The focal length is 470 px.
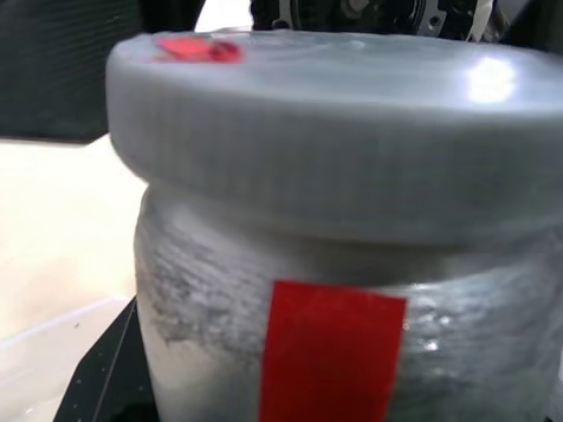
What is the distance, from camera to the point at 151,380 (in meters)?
0.061

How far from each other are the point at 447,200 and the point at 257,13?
83 millimetres

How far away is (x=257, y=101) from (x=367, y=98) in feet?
0.040

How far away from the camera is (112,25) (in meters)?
0.086

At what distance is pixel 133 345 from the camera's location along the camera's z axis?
0.220ft

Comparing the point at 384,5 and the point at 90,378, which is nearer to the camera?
the point at 90,378

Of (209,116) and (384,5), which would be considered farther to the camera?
(384,5)

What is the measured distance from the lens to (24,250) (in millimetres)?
384

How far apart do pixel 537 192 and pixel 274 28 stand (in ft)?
0.266

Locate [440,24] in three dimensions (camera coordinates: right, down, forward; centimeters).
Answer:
(3.7, -4.3, 11.1)

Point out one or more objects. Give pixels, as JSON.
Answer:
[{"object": "jar", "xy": [355, 400]}]

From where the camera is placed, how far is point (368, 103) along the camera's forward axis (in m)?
0.051

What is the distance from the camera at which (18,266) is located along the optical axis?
0.362m

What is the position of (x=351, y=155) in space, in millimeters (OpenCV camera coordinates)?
(8, -6, 52)

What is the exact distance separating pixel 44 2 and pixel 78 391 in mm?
59

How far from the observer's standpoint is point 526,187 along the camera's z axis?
5.5cm

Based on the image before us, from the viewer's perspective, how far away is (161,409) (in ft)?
0.197

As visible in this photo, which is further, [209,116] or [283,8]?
[283,8]
